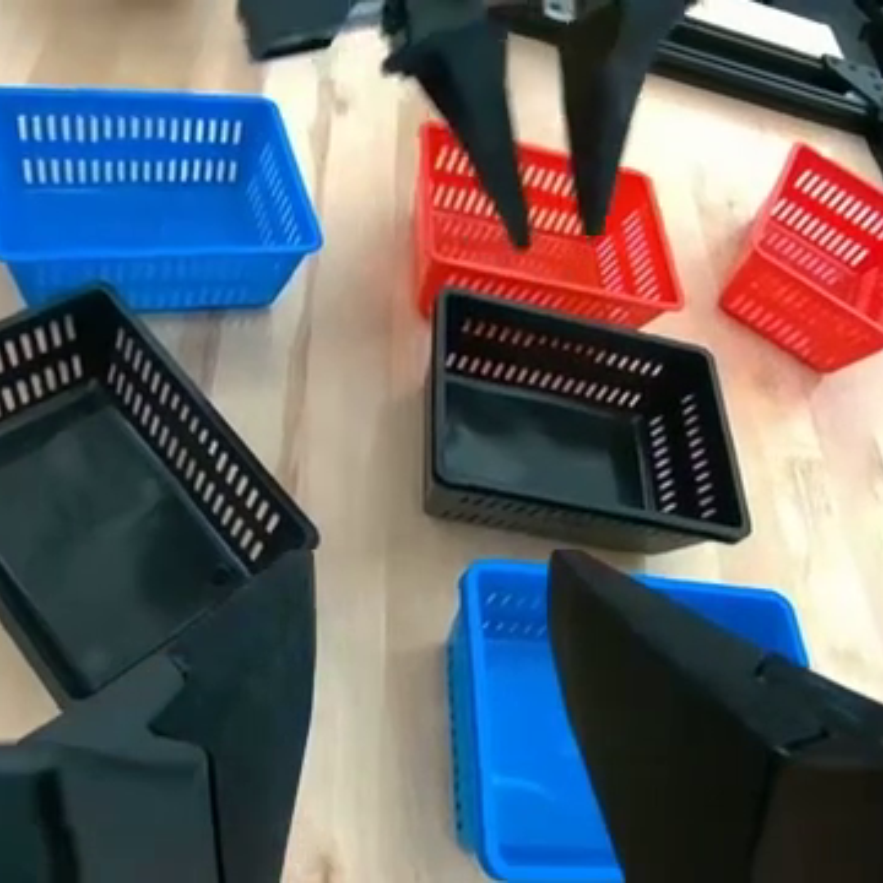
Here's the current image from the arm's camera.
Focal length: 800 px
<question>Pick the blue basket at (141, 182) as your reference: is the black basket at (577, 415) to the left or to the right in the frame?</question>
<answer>right</answer>
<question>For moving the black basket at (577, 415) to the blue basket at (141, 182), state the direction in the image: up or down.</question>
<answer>up</answer>
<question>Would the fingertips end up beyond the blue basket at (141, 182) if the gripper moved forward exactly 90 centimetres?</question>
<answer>yes</answer>
